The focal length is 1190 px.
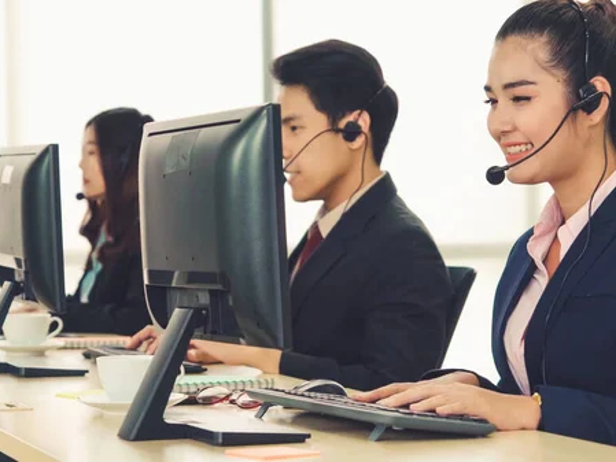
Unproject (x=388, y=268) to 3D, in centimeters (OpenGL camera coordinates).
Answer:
(18, -8, -260)

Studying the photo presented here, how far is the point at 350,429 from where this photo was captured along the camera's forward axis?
1.68 m

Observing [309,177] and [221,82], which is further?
[221,82]

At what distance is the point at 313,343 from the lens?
266 cm

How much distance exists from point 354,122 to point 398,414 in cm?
136

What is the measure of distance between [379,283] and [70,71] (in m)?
3.28

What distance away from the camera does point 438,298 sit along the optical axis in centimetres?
257

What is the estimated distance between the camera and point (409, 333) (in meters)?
2.49

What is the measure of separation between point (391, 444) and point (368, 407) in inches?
2.8

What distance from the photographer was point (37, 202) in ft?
8.24

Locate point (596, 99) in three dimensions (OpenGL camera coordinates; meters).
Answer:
(0.45, 0.21, -1.87)

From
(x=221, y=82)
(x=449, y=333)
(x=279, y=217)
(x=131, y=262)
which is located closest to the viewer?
(x=279, y=217)

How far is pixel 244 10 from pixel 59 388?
390 centimetres

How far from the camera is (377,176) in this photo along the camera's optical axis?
2.84 meters

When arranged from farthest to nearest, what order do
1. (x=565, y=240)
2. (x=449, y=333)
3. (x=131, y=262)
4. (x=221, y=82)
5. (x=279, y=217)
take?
(x=221, y=82), (x=131, y=262), (x=449, y=333), (x=565, y=240), (x=279, y=217)

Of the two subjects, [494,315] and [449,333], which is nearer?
[494,315]

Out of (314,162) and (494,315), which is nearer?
(494,315)

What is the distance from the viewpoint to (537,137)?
1903 millimetres

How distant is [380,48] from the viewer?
5.95 m

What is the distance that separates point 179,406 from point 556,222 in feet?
2.30

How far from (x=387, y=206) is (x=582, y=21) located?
0.90m

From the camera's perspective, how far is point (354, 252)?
8.70 ft

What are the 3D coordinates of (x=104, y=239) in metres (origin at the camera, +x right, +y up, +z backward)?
(-0.65, -0.03, -3.83)
